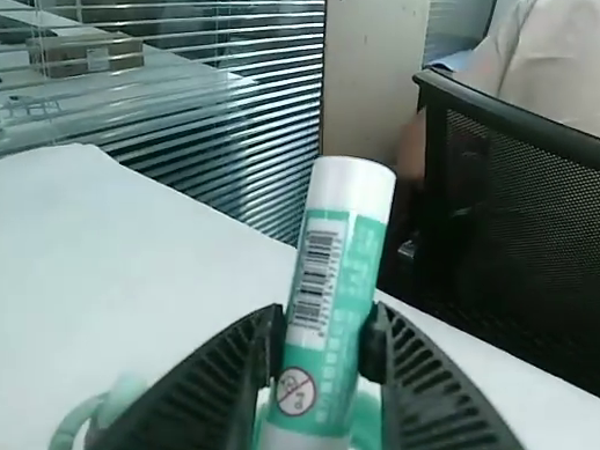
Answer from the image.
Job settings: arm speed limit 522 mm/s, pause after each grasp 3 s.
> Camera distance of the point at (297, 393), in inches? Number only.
5.2
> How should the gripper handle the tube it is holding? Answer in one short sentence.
Hold it firmly around the body without squeezing too hard, and avoid pulling on the white cap.
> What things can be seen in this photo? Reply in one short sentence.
A green and white tube held by black gripper fingers, a white table, window blinds, a cardboard box, a black mesh chair and part of a person.
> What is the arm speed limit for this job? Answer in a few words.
522 mm/s
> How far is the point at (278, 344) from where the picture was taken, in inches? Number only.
5.3
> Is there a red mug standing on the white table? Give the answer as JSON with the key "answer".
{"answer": "no"}
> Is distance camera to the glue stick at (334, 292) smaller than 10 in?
yes
